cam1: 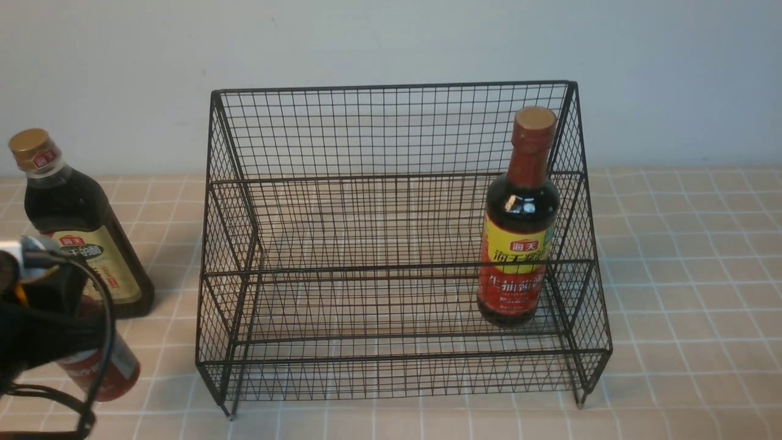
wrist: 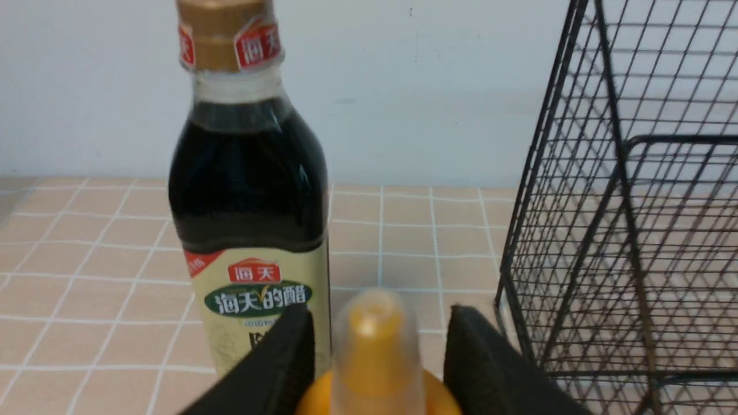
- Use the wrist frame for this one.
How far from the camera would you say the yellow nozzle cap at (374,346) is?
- approximately 8.6 centimeters
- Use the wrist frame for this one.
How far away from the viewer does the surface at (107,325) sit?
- approximately 37.2 centimeters
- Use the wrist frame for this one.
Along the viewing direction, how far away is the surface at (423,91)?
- approximately 46.2 centimeters
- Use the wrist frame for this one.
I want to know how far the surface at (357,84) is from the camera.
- approximately 45.6 centimeters
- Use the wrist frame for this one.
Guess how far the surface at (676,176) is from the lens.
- approximately 52.3 centimeters
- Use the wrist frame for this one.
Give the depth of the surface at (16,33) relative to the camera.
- approximately 42.6 centimeters
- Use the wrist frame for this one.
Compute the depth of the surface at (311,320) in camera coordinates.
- approximately 11.0 centimeters
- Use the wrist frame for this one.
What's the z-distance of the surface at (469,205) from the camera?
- approximately 50.2 centimeters
